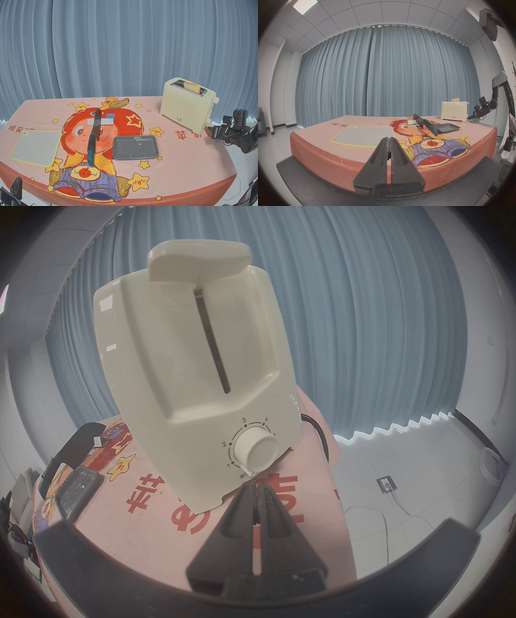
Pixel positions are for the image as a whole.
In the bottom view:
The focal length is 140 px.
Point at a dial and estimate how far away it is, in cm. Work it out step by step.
Location: (254, 450)
Edges: (238, 461), (274, 437)
Apparent size = √((274 - 238)² + (461 - 437)²) = 43 px
True size ≈ 2.7 cm
Distance = focal length · true size / apparent size = 140 · 2.7 / 43 = 8.8 cm
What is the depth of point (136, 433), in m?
0.054
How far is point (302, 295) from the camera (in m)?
0.609
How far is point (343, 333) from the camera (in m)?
0.675
